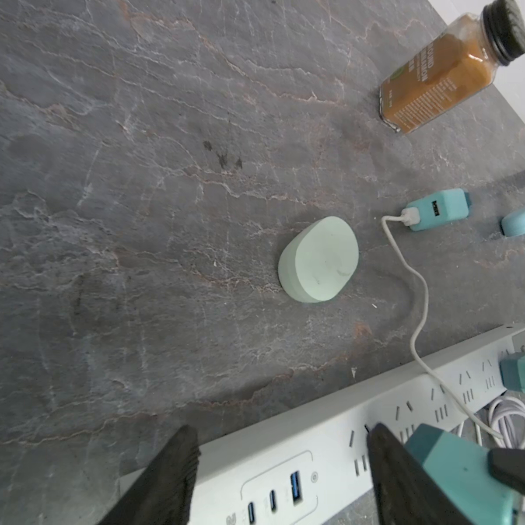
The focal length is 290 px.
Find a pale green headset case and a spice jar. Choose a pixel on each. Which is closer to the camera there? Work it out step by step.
Pale green headset case: at (318, 258), depth ≈ 17.5 cm
Spice jar: at (449, 68), depth ≈ 23.0 cm
Comparison: 17.5 < 23.0
Closer: pale green headset case
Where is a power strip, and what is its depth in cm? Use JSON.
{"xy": [327, 422], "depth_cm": 15.4}
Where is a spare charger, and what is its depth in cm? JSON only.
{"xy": [436, 211], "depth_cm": 25.8}
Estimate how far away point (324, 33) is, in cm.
25.6
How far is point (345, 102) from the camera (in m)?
0.257
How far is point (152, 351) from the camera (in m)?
0.141
